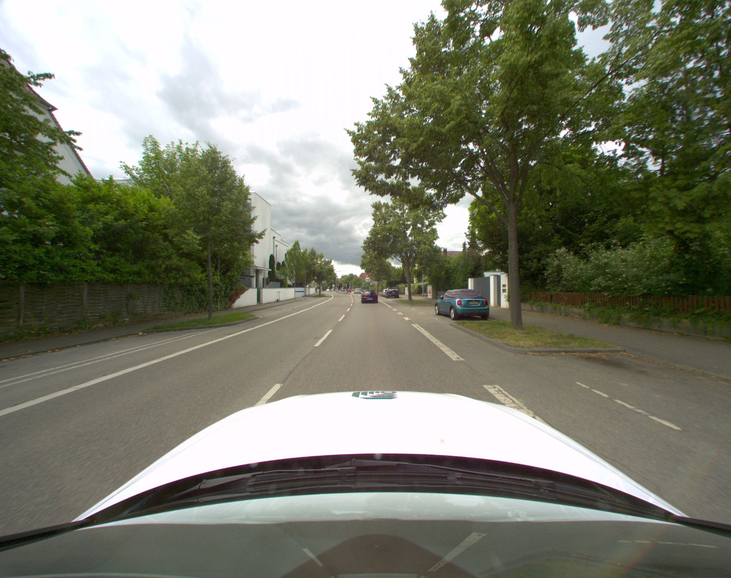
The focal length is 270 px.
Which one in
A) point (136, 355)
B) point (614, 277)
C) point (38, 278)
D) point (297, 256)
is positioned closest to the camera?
point (136, 355)

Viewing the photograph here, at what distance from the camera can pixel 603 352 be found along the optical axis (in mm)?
6062

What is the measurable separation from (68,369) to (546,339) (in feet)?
36.2

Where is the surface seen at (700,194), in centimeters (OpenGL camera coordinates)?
(678, 189, -563)

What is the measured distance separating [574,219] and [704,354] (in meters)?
11.4

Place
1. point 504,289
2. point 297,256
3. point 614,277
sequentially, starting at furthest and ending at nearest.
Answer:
point 297,256
point 504,289
point 614,277

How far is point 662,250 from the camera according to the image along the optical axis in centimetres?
918

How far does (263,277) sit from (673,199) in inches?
1425

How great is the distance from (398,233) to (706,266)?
19.5 m

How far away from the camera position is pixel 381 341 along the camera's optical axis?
25.6 feet

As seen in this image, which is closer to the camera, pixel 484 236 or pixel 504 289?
pixel 484 236

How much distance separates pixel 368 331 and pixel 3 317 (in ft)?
34.9

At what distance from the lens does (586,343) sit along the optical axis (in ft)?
22.0

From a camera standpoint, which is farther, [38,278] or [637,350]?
[38,278]

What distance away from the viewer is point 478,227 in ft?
48.6

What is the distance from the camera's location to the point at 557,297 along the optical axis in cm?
1264

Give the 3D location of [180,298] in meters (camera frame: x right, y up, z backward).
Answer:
(-10.61, -0.59, -15.27)

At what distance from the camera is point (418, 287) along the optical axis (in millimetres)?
40605

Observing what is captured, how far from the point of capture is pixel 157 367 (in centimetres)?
563

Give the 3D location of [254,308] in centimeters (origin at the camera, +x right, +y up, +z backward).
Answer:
(-956, -171, -2259)

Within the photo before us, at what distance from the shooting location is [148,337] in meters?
9.53

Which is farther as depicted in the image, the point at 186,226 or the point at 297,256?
the point at 297,256

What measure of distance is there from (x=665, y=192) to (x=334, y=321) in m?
11.5
